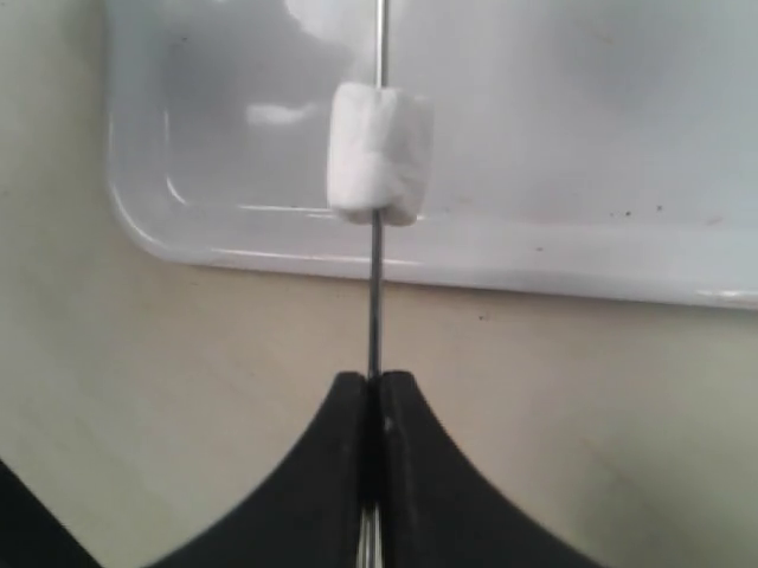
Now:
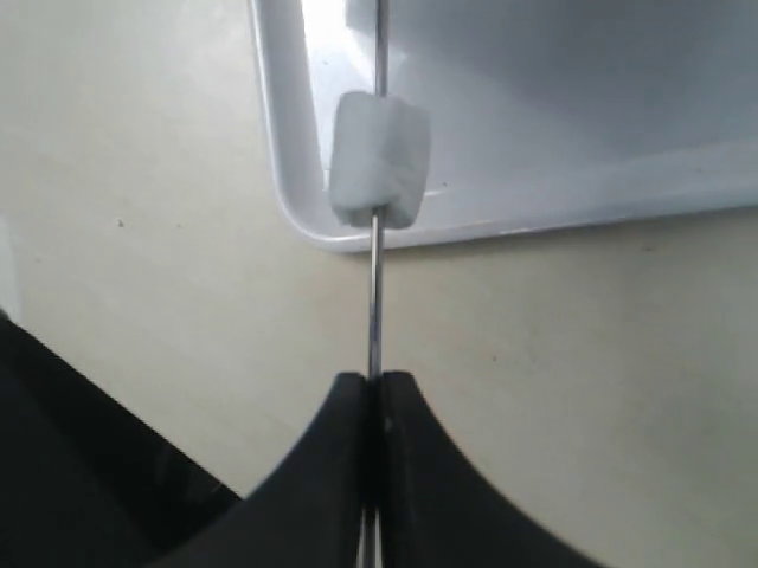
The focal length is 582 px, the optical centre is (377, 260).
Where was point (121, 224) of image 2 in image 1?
out of view
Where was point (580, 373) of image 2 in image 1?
hidden
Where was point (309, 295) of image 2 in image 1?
[140, 300]
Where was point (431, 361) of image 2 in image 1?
[258, 392]
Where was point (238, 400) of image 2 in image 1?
[53, 403]
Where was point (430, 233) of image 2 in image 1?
[268, 257]
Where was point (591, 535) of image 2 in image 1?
out of view
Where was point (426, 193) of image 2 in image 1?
[273, 211]
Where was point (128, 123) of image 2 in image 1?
out of view
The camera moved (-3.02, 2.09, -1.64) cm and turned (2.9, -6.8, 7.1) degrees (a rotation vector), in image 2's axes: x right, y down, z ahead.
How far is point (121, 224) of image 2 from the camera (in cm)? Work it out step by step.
Match in image 1: out of view, so can't triangulate
Depth by eye ≈ 29.6 cm
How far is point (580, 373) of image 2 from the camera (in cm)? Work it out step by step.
Match in image 1: hidden, so can't triangulate
Depth by eye ≈ 19.0 cm
